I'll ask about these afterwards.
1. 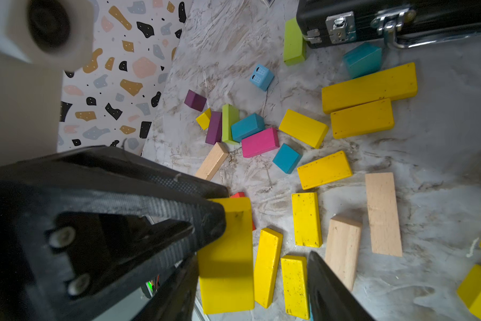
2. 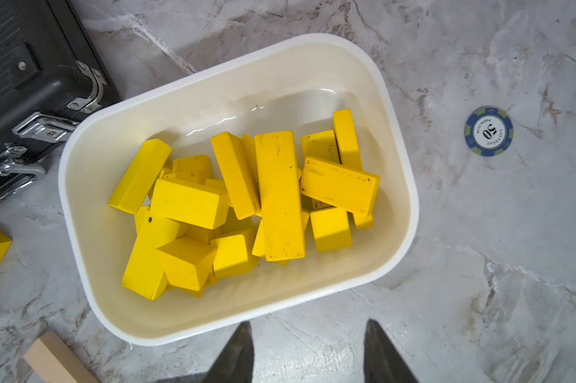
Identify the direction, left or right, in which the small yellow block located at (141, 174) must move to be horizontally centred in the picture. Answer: right
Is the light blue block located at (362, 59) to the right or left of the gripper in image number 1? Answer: right
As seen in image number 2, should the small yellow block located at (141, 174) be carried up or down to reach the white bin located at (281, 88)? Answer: up
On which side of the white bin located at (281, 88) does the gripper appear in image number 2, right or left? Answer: right
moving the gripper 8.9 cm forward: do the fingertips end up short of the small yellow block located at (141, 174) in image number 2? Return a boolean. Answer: true
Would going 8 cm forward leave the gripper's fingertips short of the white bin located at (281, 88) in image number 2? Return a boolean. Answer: true
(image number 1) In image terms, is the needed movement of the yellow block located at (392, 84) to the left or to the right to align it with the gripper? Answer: left
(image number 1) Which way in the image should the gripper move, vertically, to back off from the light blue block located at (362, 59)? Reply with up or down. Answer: down
